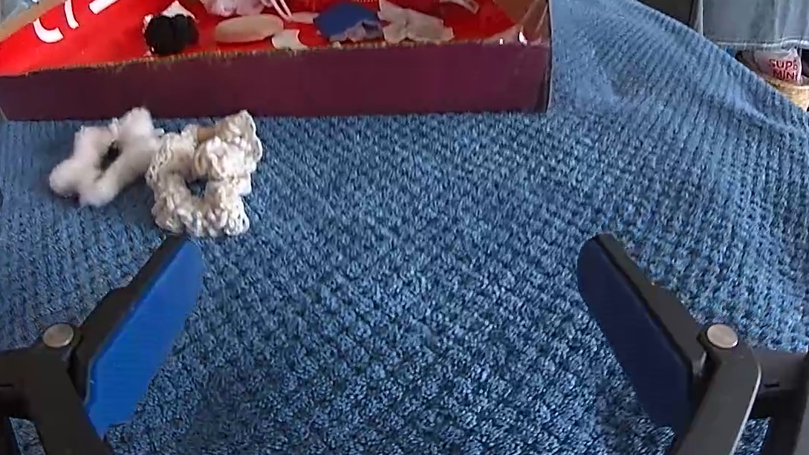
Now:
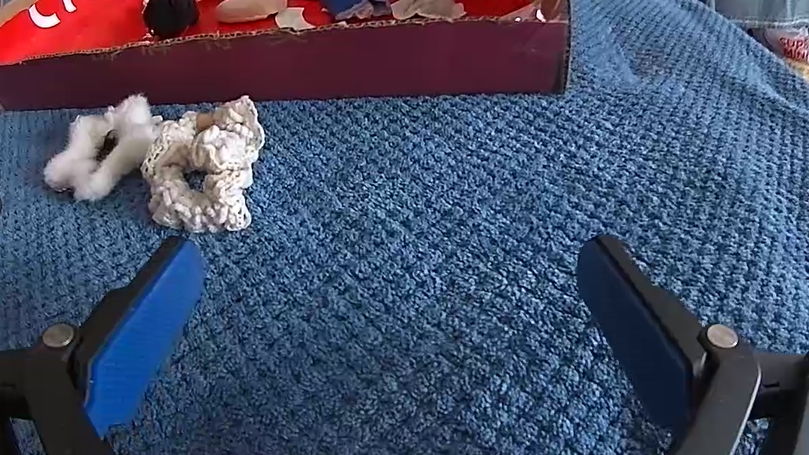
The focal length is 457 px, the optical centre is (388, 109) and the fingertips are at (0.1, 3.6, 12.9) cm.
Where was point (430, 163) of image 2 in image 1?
[417, 175]
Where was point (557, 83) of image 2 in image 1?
[539, 103]
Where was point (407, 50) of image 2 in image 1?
[397, 71]
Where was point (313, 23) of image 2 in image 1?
[308, 44]
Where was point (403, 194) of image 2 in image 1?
[391, 203]
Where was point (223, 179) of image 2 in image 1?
[224, 185]
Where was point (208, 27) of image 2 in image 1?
[208, 47]
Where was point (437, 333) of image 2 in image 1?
[423, 327]
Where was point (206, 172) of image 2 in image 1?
[207, 179]
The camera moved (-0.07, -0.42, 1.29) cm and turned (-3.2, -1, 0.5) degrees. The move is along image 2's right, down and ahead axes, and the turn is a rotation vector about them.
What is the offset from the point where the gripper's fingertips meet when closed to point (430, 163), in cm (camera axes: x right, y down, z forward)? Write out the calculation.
In image 1: (417, 175)
Lens distortion: small
Without the rotation = (417, 175) rotated by (3.2, 1, -0.5) degrees = (425, 149)
Disparity in y = 149 − 163 = -14 px
Pixels from centre = 149 − 109 = 40 px
Depth = (focal length × move down − pixels from centre × move ahead) / disparity = (457 × (-0.42) − 40 × 1.29) / (-14) = (-191.94 − 51.6) / (-14) = -243.54 / (-14) = 17.4 cm
Right of the camera = (x − centre x) × depth / focal length = (430 − 388) × 17.4 / 457 = 1.6 cm
Down from the camera = (y − centre y) × depth / focal length = (163 − 109) × 17.4 / 457 = 2.1 cm
From the fingertips = (right, down, depth) − fingertips = (1.6, 2.1, 17.4) − (0.1, 3.6, 12.9) = (1.5, -1.5, 4.5) cm
Would closing now pinch that exact spot? no
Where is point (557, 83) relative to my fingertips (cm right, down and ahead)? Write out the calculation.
In image 1: (539, 103)
Lens distortion: small
Without the rotation = (539, 103) rotated by (3.2, 1, -0.5) degrees = (548, 76)
Disparity in x = 548 − 557 = -9 px, too small to triangulate
Estimated depth ≈ 21.5 cm
Right of the camera ≈ 8.4 cm
Down from the camera ≈ -1.3 cm
From the fingertips = (right, down, depth) − fingertips = (8.4, -1.3, 21.5) − (0.1, 3.6, 12.9) = (8.3, -4.9, 8.6) cm
Would closing now pinch that exact spot? no
